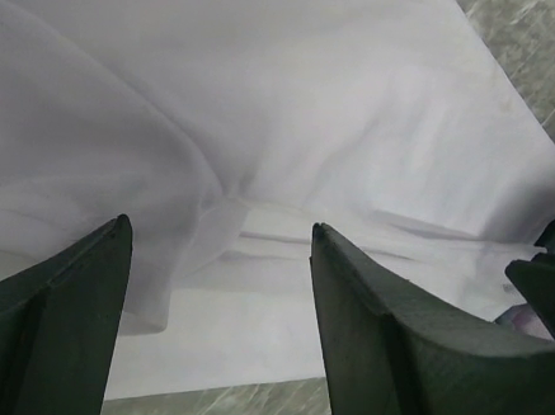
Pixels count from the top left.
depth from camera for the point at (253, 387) 0.304 m
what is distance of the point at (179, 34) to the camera 0.156 m
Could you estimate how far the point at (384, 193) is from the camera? 0.276 m
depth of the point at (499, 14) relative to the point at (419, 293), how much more 0.161 m
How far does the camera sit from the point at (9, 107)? 0.136 m
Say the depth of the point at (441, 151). 0.287 m
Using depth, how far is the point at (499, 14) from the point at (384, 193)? 0.109 m
